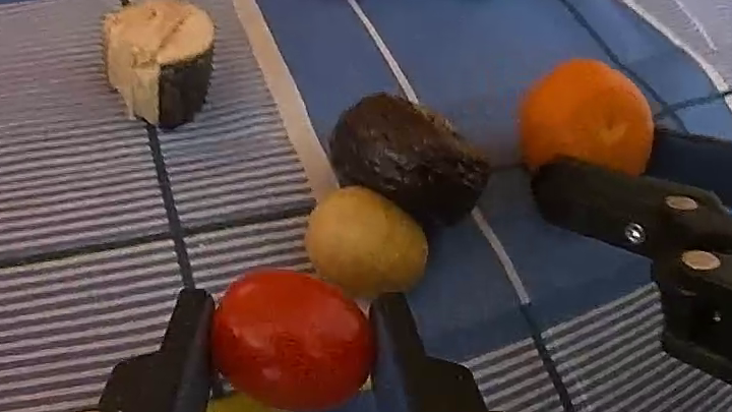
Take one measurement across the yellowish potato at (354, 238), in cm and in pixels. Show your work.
True size: about 2.9 cm
Edge pixels: (313, 211), (417, 281)
Size in pixels = sqrt((417 - 313)^2 + (281 - 211)^2) = 125 px
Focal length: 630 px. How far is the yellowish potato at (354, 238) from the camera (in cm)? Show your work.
Depth = focal length * true size / size in pixels = 630 * 2.9 / 125 = 14.6 cm
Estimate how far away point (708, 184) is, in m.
0.15
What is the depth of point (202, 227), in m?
0.15
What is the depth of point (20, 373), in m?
0.12
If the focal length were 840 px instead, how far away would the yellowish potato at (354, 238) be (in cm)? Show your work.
Depth = focal length * true size / size in pixels = 840 * 2.9 / 125 = 19.5 cm
